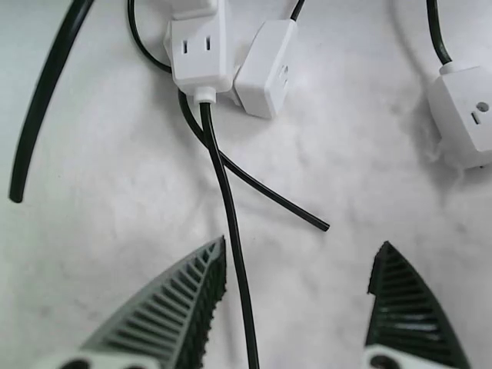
The length of the white block at column 265, row 64 is about 0.05 m.
Taking depth into account, the white block at column 265, row 64 and the two-slot socket at column 201, row 46 are 0.03 m apart.
